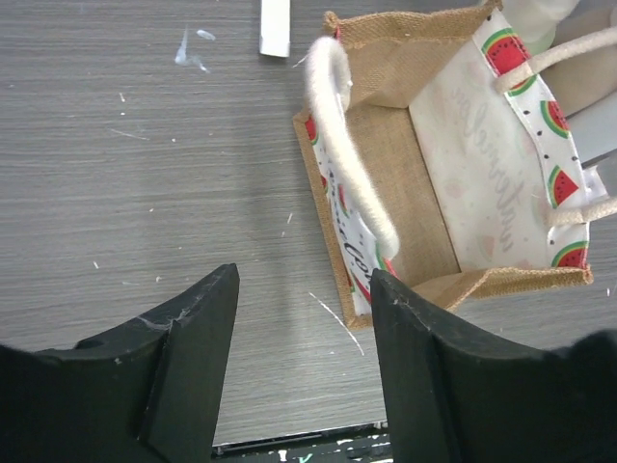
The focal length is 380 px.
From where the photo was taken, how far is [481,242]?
35.3 centimetres

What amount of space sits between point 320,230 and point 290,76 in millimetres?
168

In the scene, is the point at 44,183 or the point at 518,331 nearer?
the point at 44,183

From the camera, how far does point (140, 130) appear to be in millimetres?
367

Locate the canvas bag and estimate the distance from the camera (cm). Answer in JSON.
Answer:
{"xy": [434, 193], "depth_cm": 40.0}

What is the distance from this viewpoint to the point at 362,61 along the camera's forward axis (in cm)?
29.4

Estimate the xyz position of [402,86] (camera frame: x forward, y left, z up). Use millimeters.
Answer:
(353, -88, 137)

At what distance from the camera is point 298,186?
381mm

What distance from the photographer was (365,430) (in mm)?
349

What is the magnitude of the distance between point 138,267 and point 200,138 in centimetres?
13.8

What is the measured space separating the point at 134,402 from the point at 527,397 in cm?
5.9

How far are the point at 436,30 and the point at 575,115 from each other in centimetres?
12.8

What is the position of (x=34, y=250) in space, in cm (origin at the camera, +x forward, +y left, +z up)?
(33.5, 24.6, -1.6)

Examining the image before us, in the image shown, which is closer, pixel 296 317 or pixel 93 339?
pixel 93 339

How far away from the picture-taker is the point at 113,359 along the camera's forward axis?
0.182 ft

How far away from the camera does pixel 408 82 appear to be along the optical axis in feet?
1.138

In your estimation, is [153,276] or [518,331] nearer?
[153,276]

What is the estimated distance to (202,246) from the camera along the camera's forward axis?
1.170ft
